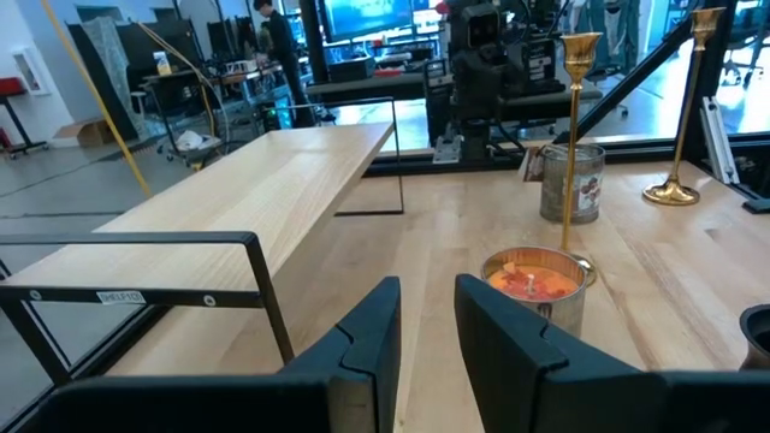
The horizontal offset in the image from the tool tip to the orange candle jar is 107 millimetres to the right.
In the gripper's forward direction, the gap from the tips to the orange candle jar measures 181 millimetres.
